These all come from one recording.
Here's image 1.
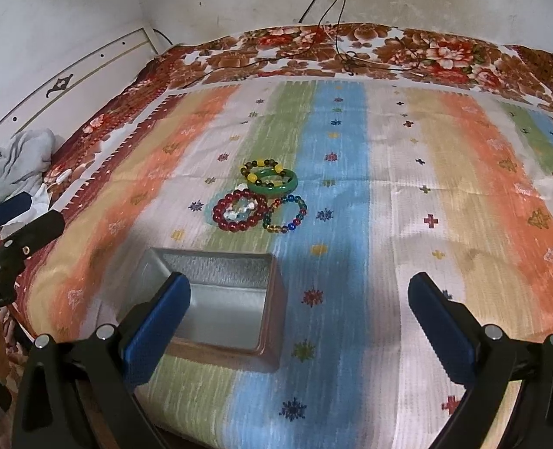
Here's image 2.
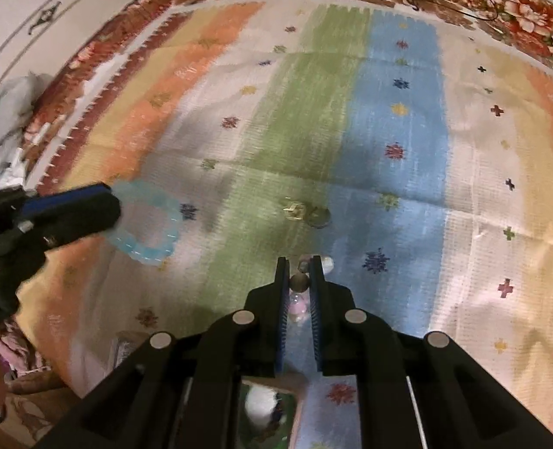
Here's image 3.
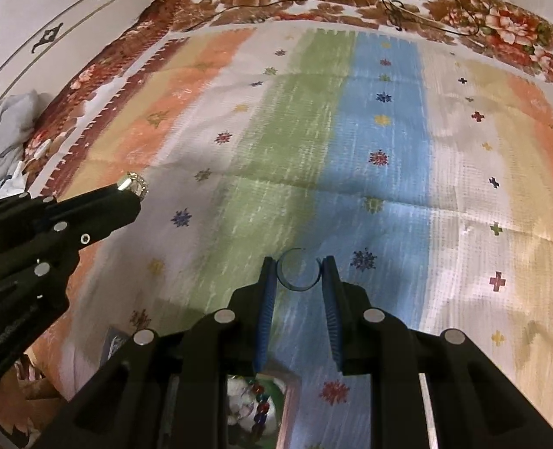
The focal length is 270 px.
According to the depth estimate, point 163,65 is 47.2 centimeters from the camera.
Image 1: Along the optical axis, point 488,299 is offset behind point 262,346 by 3.2 centimeters.
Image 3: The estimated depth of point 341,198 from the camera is 25.7 centimeters.
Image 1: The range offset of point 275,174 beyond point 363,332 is 18.2 centimeters.
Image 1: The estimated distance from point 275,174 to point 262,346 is 28.4 centimeters.
